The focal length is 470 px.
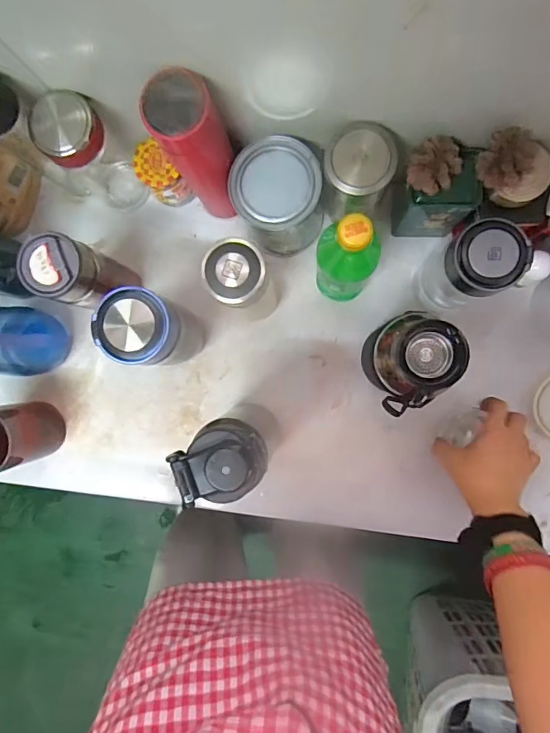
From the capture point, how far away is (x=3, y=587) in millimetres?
1218

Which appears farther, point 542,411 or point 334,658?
point 542,411

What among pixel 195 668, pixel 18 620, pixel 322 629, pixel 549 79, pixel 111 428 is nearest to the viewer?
pixel 549 79

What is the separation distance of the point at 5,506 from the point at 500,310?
1.198 m

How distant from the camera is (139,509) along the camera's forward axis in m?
1.168

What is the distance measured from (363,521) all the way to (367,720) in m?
0.197

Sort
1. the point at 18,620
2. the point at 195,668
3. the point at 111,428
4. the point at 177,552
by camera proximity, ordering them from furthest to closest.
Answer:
the point at 18,620
the point at 177,552
the point at 111,428
the point at 195,668

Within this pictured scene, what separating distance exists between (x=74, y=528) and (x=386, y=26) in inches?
47.54

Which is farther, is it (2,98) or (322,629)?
(322,629)

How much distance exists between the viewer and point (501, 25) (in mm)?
450

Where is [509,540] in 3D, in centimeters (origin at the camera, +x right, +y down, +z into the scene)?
(20.7, 15.4, 41.1)

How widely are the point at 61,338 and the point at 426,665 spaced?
0.879 metres

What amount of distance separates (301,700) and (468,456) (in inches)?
11.31

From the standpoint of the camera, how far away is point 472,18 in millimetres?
457

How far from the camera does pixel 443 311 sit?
22.93 inches

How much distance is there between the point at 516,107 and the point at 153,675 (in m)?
0.702

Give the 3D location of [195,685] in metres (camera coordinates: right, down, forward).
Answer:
(-0.082, 0.329, 0.480)

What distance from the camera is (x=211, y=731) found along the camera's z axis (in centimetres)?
39.3

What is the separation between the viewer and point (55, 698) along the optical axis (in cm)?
121.8

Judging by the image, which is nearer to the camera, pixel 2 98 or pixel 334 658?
pixel 2 98

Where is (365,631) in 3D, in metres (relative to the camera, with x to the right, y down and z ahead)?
(0.117, 0.341, 0.600)

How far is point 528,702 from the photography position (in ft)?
1.042

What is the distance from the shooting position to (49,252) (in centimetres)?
46.1
